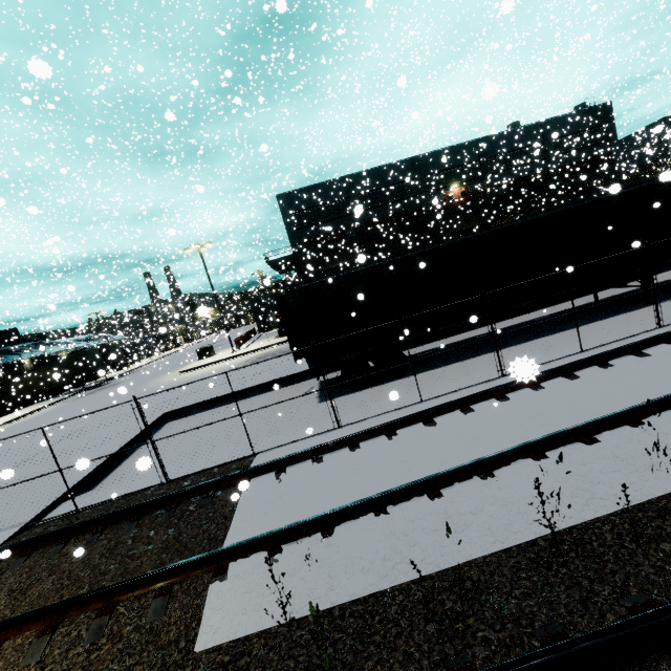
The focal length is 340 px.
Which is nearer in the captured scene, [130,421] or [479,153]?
[130,421]

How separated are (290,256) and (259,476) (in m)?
31.7

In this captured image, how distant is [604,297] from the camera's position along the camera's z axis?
14.2m

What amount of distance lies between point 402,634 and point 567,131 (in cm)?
5283

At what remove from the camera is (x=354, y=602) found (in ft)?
11.5

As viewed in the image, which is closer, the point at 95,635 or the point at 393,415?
the point at 95,635

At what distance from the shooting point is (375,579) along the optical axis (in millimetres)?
3658

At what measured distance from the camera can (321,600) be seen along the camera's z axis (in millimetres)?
3621

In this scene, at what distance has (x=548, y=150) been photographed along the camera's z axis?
3959cm

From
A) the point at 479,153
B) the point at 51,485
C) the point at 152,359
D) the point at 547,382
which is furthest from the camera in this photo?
the point at 152,359

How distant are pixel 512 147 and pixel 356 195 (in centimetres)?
1928

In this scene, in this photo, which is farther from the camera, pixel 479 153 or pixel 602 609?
pixel 479 153

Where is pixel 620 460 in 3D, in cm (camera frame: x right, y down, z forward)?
(360, 159, 425)

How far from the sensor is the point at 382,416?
7.74 metres

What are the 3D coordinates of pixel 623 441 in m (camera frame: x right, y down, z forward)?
(3.85, 1.42, 4.49)

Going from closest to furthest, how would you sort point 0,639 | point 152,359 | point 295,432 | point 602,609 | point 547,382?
point 602,609, point 0,639, point 547,382, point 295,432, point 152,359

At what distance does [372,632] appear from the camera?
3.10 meters

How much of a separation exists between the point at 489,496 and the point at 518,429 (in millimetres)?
1767

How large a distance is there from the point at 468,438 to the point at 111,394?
9.71 m

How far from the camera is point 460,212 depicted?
39.6 metres

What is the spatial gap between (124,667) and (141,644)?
0.69 feet

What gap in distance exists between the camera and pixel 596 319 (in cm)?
1162

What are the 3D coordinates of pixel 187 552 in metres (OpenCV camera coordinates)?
(-2.17, 3.17, 4.91)
